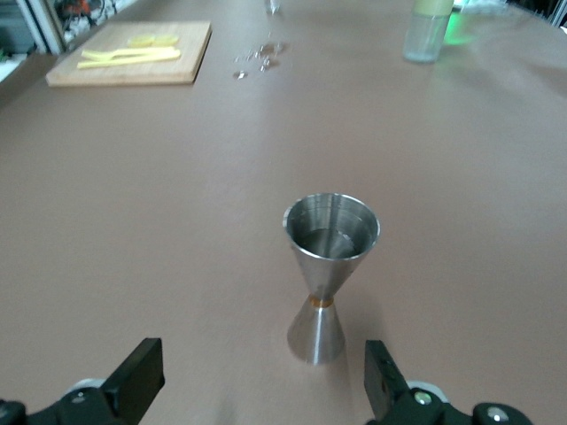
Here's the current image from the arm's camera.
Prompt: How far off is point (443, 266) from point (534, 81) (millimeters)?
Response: 532 millimeters

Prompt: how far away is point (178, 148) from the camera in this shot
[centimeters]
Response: 43.6 centimeters

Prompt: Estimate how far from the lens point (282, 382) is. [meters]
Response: 0.227 meters

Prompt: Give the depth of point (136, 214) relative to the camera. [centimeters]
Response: 34.5 centimeters

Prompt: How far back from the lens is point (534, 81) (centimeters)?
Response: 61.9 centimeters

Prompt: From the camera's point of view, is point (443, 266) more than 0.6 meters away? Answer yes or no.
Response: no

